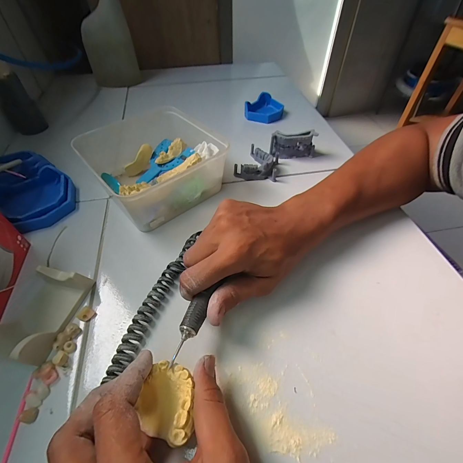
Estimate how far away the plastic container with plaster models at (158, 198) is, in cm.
36.6
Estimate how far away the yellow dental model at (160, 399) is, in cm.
19.2
